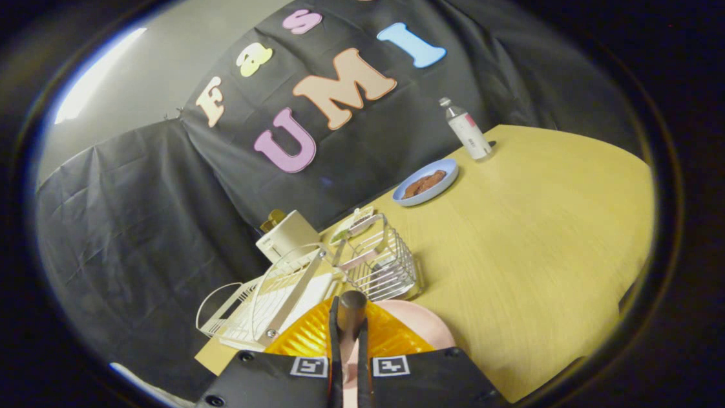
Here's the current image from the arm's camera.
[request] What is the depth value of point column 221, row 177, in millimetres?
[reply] Approximately 1043 millimetres
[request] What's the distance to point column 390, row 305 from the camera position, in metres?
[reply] Approximately 0.207 metres
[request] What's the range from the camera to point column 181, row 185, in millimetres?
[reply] Approximately 873 millimetres
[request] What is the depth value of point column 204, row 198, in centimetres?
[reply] Approximately 95.6 centimetres
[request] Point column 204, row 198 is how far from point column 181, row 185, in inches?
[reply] Approximately 7.1 inches
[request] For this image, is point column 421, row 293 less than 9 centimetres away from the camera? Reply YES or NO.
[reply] NO
